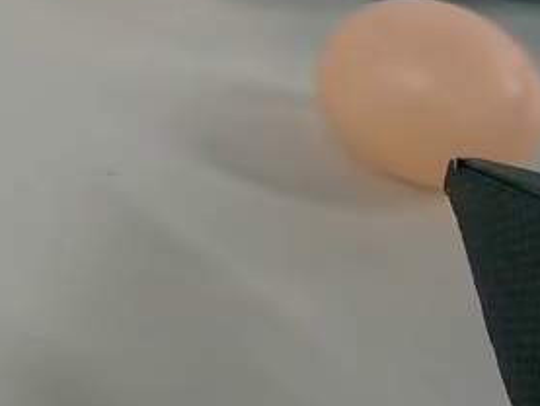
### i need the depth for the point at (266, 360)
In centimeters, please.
13.6 centimeters

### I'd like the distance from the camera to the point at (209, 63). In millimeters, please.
203 millimeters

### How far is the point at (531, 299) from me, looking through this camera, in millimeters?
90 millimeters

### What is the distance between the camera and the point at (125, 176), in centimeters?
16.3 centimeters

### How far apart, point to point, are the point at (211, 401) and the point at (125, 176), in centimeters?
5.6 centimeters

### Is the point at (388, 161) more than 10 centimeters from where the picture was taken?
yes

